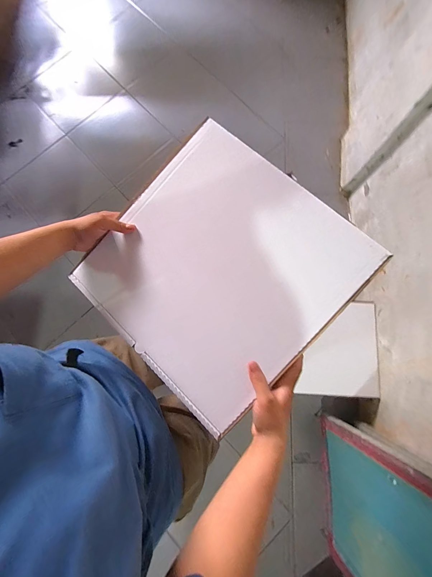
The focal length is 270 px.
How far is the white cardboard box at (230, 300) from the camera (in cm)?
42.8
